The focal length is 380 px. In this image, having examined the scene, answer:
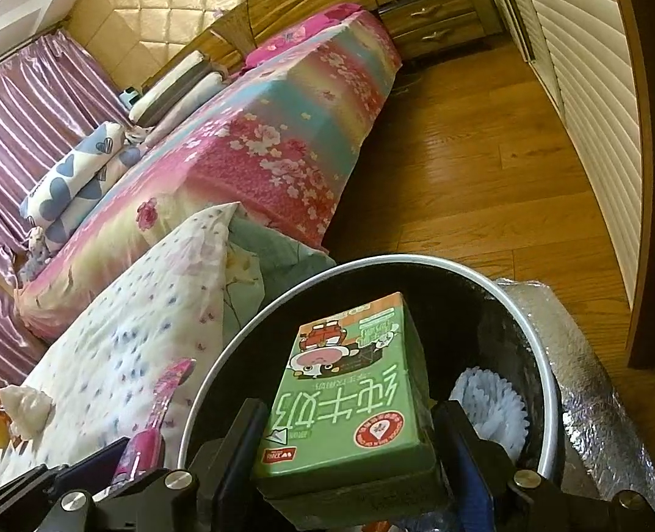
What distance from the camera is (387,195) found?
109.8 cm

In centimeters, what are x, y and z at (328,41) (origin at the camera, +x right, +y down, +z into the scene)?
(-1.0, -84.2, 122.9)

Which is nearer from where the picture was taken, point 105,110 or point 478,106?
point 478,106

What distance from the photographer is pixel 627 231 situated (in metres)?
0.47

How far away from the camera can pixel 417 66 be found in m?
1.75

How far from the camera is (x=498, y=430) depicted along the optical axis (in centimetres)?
16.8

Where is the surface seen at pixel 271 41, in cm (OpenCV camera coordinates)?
(-31.7, -124.4, 179.1)

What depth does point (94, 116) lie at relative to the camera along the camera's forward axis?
8.340ft

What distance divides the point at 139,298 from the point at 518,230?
748 mm

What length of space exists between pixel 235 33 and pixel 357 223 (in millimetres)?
1919

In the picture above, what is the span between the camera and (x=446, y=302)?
188 millimetres

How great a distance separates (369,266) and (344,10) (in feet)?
6.50

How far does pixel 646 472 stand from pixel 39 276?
80.72 inches

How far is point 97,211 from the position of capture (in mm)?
1271

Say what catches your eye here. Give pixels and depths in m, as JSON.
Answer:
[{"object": "green milk carton", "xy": [351, 410], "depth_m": 0.096}]

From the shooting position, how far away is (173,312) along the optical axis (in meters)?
0.27

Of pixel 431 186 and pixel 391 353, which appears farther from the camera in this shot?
pixel 431 186

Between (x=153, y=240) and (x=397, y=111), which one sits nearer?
(x=153, y=240)
